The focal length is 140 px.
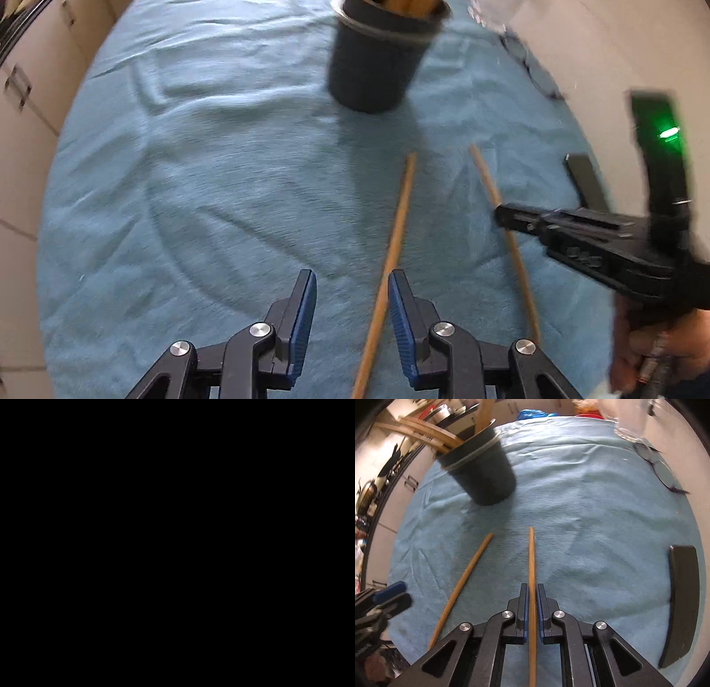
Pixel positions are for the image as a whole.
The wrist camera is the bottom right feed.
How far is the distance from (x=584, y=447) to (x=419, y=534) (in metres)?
0.36

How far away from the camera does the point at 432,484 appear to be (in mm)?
260

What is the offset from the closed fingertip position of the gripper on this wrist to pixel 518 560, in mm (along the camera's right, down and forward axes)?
(-13, -27, 16)

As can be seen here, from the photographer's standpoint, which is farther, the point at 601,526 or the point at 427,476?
the point at 427,476

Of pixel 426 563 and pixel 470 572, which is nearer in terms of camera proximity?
pixel 470 572

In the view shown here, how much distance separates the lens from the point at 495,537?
0.528 feet

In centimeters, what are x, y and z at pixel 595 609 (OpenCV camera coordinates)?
(6.3, 5.6, 11.3)

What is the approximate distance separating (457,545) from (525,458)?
179 millimetres

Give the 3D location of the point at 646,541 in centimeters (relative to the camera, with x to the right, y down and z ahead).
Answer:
(13.7, -1.2, 11.6)

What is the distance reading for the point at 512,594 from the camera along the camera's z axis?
13.6cm

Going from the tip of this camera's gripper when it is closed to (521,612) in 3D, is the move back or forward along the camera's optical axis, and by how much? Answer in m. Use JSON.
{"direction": "back", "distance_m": 0.049}

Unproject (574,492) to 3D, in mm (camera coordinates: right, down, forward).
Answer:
(56, -75, 154)

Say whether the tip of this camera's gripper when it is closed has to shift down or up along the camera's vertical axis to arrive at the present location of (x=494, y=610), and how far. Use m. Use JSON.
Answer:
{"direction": "down", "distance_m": 0.028}

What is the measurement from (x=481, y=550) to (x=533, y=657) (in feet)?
0.44

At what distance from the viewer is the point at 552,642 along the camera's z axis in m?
0.07

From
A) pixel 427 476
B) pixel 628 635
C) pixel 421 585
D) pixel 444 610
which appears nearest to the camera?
pixel 628 635

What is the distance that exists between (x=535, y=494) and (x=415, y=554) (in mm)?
245

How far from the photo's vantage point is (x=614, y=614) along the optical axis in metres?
0.11

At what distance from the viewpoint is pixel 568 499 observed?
154 millimetres

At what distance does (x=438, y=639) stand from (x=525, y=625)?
171mm

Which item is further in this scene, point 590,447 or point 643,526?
point 590,447

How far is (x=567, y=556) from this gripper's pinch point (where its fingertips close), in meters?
0.05

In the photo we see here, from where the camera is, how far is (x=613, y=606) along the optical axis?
0.356ft

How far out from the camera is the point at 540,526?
15.1 centimetres

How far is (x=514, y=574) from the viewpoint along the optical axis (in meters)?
0.14

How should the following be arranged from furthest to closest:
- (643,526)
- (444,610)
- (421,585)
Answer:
1. (421,585)
2. (444,610)
3. (643,526)

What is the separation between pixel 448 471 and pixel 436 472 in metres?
0.29
